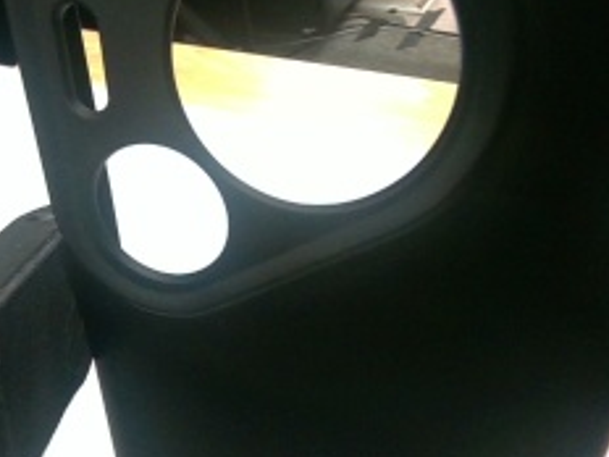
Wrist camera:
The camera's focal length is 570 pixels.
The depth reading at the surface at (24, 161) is 470 millimeters.
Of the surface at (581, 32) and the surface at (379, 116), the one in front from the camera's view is the surface at (581, 32).
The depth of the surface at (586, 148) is 66 millimeters.
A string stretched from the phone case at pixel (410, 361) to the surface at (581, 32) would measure 45 millimeters.
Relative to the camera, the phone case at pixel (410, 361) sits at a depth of 79 millimeters.
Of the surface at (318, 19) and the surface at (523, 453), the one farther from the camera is the surface at (318, 19).
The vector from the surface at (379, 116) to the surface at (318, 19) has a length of 1297 millimeters.
